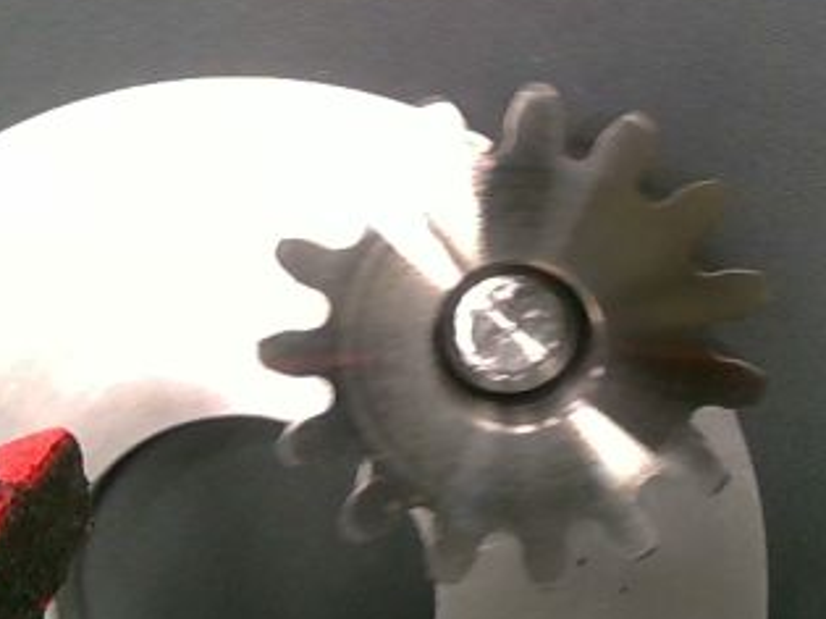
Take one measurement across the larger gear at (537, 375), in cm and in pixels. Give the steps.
Physical size ≈ 4.0 cm
Endpoints: (430, 208), (648, 548)
Size in the image = √((648 − 430)² + (548 − 208)²) = 404 px
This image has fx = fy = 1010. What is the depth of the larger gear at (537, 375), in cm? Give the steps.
Depth = focal length × physical size ÷ size in the image = 1010 × 4.0 ÷ 404 = 10.0 cm
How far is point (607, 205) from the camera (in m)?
0.096
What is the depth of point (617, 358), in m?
0.096
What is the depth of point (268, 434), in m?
0.136
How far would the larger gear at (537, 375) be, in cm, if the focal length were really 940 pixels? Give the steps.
Depth = focal length × physical size ÷ size in the image = 940 × 4.0 ÷ 404 = 9.3 cm
